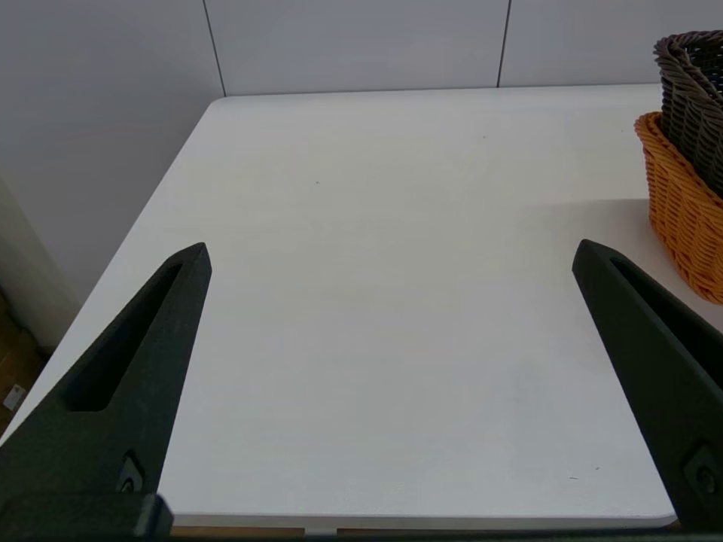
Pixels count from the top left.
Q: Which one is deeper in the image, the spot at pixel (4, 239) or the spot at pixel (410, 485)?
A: spot at pixel (4, 239)
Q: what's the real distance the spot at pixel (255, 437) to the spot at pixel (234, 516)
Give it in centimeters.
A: 4.8
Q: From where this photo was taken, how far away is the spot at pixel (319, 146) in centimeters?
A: 58.2
